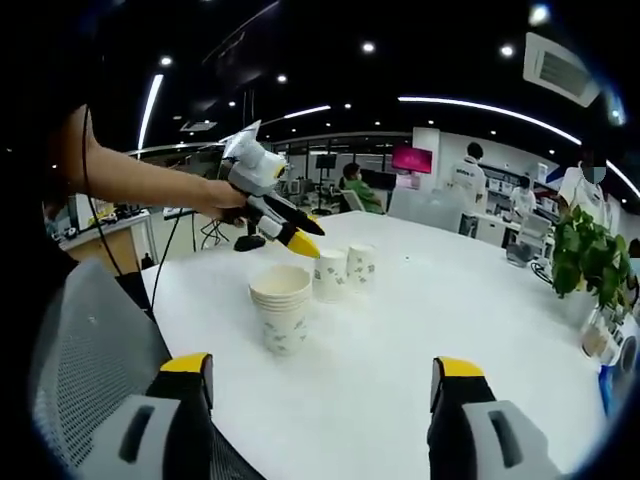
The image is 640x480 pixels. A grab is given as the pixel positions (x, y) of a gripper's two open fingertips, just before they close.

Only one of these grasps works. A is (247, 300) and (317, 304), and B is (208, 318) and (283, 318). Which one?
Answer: A

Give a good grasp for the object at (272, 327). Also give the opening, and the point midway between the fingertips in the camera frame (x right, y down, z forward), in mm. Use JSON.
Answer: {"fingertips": [[245, 301], [318, 298]], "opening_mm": 90, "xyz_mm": [-47, 52, 249]}

